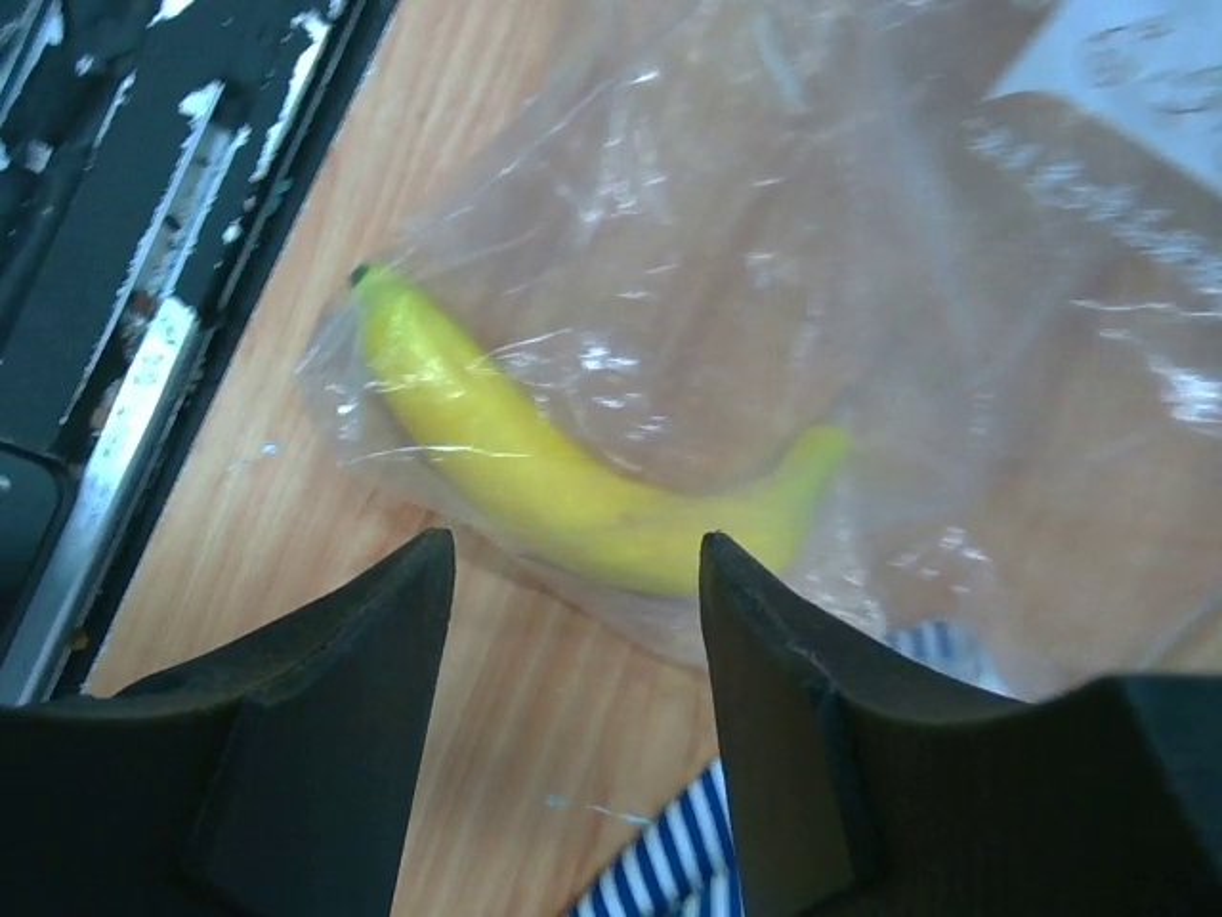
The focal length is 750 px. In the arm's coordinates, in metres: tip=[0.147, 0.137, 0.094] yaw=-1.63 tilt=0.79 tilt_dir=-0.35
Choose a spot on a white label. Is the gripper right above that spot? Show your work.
White label: pixel (1104, 52)
Spot straight below the gripper: (510, 489)
Offset right in the image ≈ 0.227 m
Offset up in the image ≈ 0.155 m
Image right, in the arm's axes = (cos(yaw), sin(yaw)) = (cos(-1.63), sin(-1.63)) = (-0.059, -0.998)
Image up, in the arm's axes = (-sin(yaw), cos(yaw)) = (0.998, -0.059)
Move = offset right · image right + offset up · image up = 0.227 · (-0.059, -0.998) + 0.155 · (0.998, -0.059) = (0.141, -0.236) m
Target = tip + move = (0.147, 0.137) + (0.141, -0.236) = (0.288, -0.099) m
Length of the move = √(0.141² + (-0.236)²) = 0.275 m
Lined up (within 0.02 m)? 0.275 ≥ 0.02, so no
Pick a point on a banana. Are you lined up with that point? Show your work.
Banana: pixel (625, 533)
Spot straight below the gripper: (510, 489)
Offset right in the image ≈ 0.036 m
Offset up in the image ≈ -0.016 m
Image right, in the arm's axes = (cos(yaw), sin(yaw)) = (cos(-1.63), sin(-1.63)) = (-0.059, -0.998)
Image up, in the arm's axes = (-sin(yaw), cos(yaw)) = (0.998, -0.059)
Move = offset right · image right + offset up · image up = 0.036 · (-0.059, -0.998) + (-0.016) · (0.998, -0.059) = (-0.018, -0.035) m
Target = tip + move = (0.147, 0.137) + (-0.018, -0.035) = (0.129, 0.102) m
Length of the move = √((-0.018)² + (-0.035)²) = 0.039 m
Lined up (within 0.02 m)? 0.039 ≥ 0.02, so no
